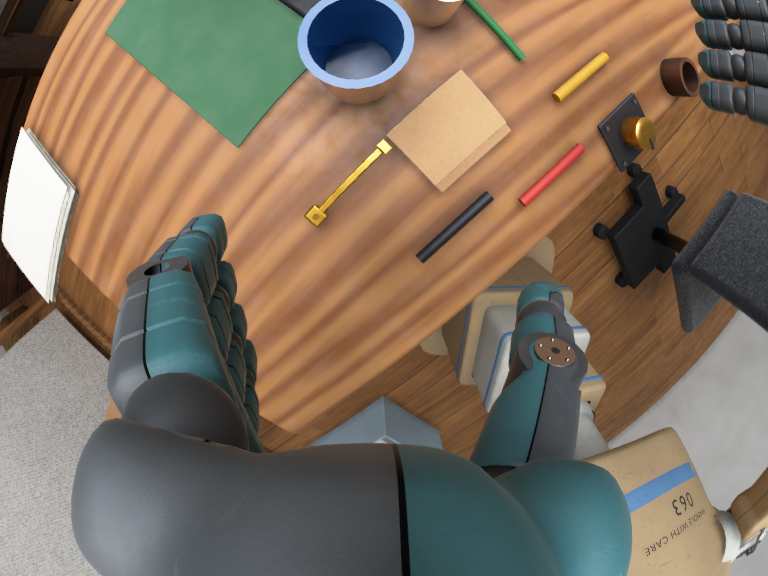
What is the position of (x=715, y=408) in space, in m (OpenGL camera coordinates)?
(2.790, -1.014, -1.397)

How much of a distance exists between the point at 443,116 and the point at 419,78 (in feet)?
0.19

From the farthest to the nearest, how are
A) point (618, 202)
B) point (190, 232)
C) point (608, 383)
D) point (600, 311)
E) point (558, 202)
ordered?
point (608, 383) > point (600, 311) > point (618, 202) > point (558, 202) > point (190, 232)

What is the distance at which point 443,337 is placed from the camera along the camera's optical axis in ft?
3.68

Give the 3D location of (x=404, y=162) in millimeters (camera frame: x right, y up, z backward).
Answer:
(26, 158, -370)

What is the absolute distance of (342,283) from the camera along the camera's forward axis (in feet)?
1.45

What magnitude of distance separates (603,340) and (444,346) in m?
1.11

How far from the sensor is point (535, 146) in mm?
362

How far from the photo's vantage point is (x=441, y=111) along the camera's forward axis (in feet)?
1.09

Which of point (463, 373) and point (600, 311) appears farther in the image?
point (600, 311)

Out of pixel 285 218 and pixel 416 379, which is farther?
pixel 416 379

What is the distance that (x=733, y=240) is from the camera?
0.54 m

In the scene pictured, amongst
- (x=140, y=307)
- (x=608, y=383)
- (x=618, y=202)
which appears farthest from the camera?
(x=608, y=383)

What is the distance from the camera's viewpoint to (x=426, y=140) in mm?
348

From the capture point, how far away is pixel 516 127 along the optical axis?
0.35 metres

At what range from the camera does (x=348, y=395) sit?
0.54 metres

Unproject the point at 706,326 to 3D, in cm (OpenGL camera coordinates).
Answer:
(270.2, -32.3, -159.2)

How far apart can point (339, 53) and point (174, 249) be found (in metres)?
0.33

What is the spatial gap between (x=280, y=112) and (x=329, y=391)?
0.46m

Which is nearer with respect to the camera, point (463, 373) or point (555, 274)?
point (463, 373)

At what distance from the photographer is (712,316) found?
1.55 metres

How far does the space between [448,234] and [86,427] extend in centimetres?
186.5

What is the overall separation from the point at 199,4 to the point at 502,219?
527 millimetres
